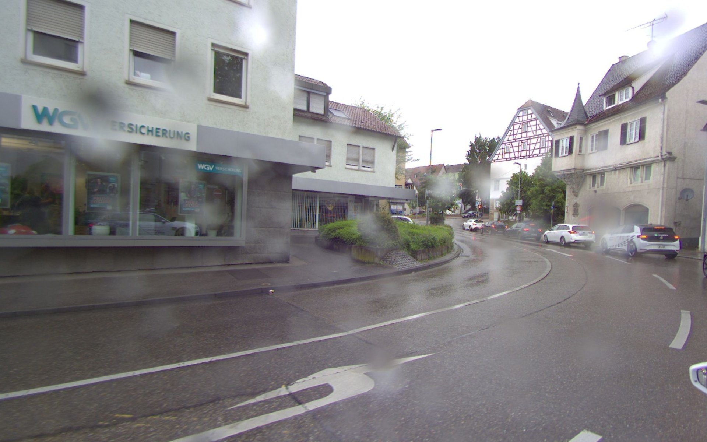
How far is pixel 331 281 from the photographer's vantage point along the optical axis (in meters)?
9.19

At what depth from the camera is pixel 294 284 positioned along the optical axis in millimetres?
8640

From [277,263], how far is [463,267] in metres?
6.00

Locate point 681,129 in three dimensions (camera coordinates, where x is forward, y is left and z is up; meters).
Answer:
(23.18, -20.83, 5.82)

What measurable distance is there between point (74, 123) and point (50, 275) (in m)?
3.25

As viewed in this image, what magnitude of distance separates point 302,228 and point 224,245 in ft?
36.6

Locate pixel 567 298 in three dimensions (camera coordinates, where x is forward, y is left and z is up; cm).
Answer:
(757, -441, -149)

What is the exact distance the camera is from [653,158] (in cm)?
2357

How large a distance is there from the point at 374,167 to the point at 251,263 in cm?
1487

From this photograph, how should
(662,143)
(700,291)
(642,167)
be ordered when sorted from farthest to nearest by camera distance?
1. (642,167)
2. (662,143)
3. (700,291)

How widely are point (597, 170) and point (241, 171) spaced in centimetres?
2935

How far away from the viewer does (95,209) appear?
847cm

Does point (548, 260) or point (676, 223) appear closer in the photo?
point (548, 260)

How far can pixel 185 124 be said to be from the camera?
29.7 ft

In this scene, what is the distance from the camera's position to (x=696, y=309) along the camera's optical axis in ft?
22.0

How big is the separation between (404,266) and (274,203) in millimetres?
4596

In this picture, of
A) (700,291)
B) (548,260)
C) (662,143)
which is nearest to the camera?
(700,291)

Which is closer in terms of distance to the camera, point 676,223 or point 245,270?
point 245,270

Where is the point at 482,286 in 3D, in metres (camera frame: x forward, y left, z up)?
(8.81, -3.06, -1.46)

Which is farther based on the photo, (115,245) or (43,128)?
(115,245)

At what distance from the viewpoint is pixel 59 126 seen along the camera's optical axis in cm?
768

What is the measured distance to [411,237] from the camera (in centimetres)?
1494

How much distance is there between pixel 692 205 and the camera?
23576 mm
